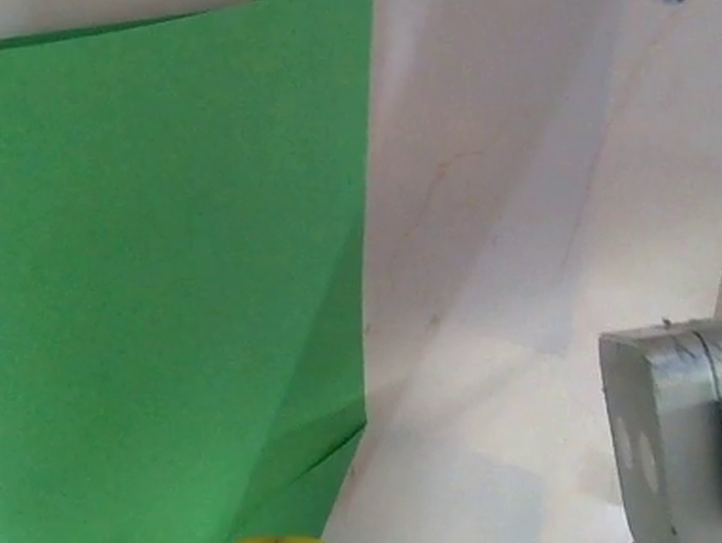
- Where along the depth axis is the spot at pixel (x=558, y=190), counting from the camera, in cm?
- 25.5 centimeters from the camera.
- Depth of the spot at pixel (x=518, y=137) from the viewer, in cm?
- 22.1 centimeters from the camera.
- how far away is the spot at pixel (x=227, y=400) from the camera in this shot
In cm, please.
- Maybe 13.4 centimeters.
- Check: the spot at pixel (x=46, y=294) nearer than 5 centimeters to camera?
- no
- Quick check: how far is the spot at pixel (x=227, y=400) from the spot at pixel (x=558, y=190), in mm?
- About 158 millimeters.
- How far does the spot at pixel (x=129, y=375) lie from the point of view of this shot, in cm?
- Approximately 11.3 centimeters.
